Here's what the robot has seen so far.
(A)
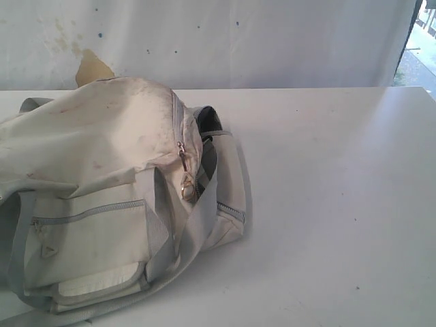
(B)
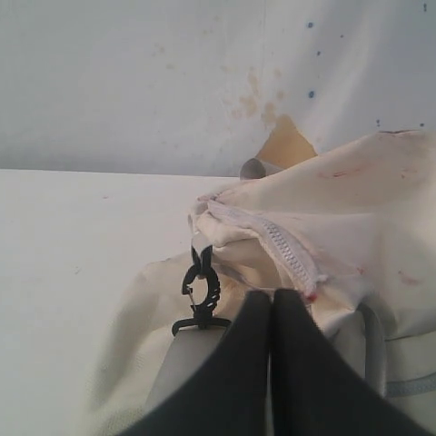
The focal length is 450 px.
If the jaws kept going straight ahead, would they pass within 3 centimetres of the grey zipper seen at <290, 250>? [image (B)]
No
